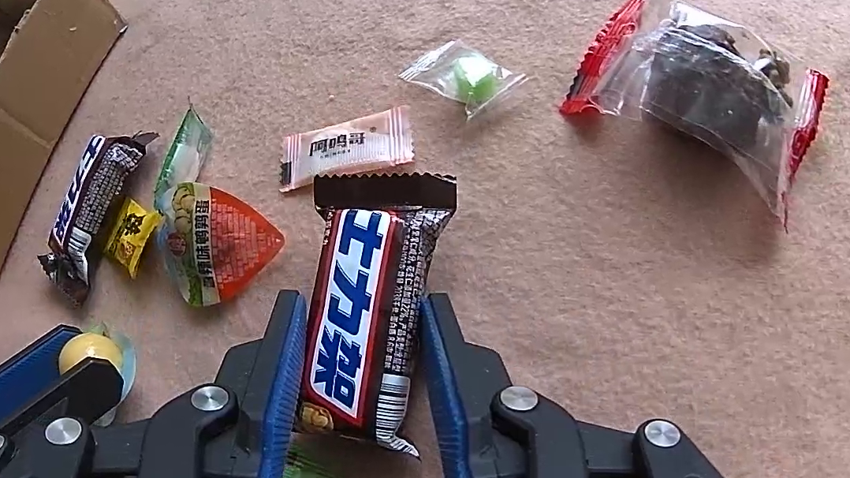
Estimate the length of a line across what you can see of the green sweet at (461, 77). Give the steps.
Real size: about 1.9 cm
Edge pixels: (448, 100), (477, 50)
Size in pixels = sqrt((477 - 448)^2 + (100 - 50)^2) = 58 px
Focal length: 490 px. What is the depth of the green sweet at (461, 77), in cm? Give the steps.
Distance from the camera = focal length * real size / size in pixels = 490 * 1.9 / 58 = 16.1 cm
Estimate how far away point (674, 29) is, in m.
0.11
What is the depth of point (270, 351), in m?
0.09
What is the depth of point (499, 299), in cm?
12.6
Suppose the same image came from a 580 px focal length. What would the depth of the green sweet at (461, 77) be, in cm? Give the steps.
Distance from the camera = focal length * real size / size in pixels = 580 * 1.9 / 58 = 19.0 cm
